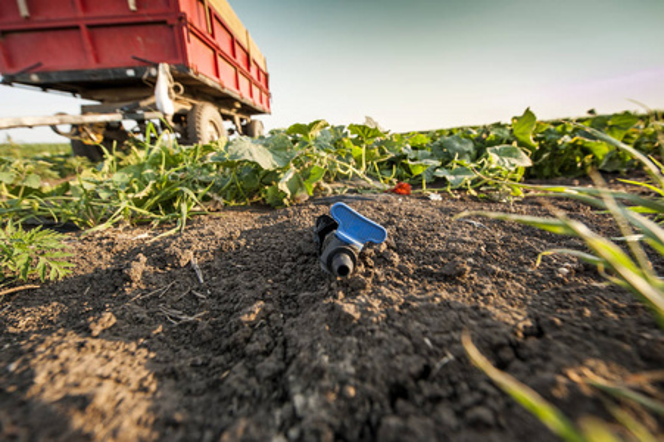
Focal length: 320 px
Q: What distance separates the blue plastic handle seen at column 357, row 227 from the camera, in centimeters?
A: 26.3 centimeters.
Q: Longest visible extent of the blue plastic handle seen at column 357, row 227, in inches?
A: 2.0 inches.
